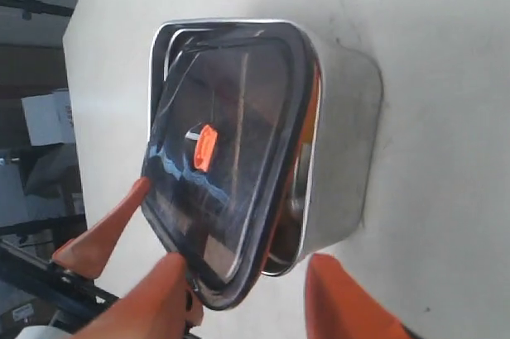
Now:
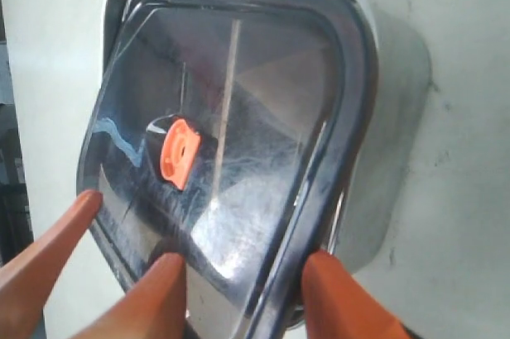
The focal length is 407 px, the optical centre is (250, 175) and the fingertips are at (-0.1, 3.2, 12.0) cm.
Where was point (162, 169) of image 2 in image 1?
[195, 162]
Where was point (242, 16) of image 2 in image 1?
[249, 50]
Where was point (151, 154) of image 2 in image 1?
[187, 153]
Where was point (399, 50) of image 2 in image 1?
[349, 71]
